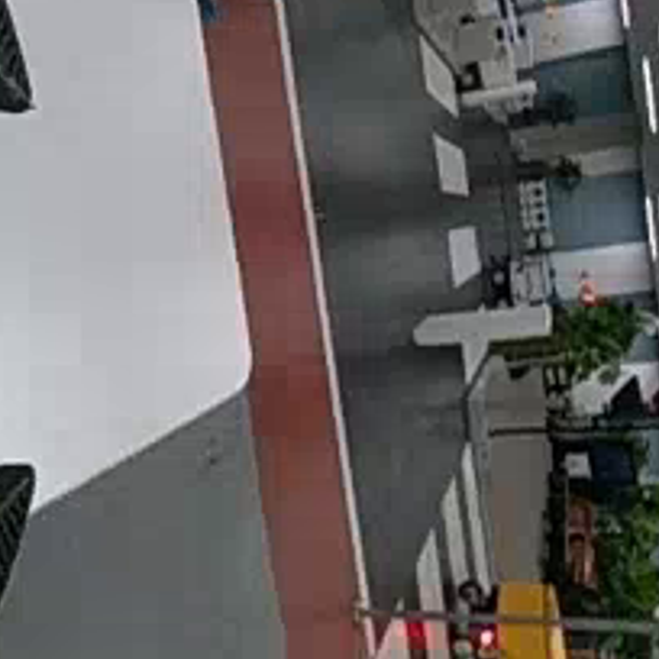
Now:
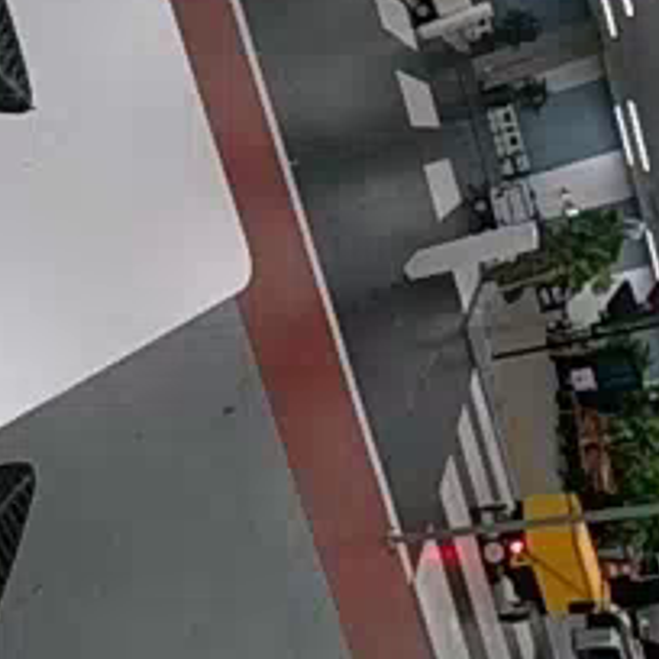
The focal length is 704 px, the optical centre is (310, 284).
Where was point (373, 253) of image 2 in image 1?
[383, 312]
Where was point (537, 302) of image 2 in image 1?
[542, 382]
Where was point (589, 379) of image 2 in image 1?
[584, 466]
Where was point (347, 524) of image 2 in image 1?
[315, 590]
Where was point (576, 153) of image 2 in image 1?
[601, 238]
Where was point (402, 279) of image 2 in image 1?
[409, 342]
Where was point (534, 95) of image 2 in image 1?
[568, 175]
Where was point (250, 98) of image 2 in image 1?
[285, 147]
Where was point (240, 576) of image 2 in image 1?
[197, 634]
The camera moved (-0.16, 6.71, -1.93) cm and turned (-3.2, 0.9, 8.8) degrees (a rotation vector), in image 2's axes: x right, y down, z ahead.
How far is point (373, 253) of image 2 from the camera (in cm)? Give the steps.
In image 1: (383, 312)
Lens distortion: small
Without the rotation = (383, 312) rotated by (3.2, -0.9, -8.8) degrees = (372, 262)
Shift in y = 262 - 253 = 9 px, too small to triangulate
Depth ≈ 424.4 cm
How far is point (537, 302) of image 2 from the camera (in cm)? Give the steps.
In image 1: (542, 382)
Lens distortion: small
Without the rotation = (542, 382) rotated by (3.2, -0.9, -8.8) degrees = (538, 307)
Shift in y = 307 - 302 = 5 px, too small to triangulate
Depth ≈ 897.0 cm
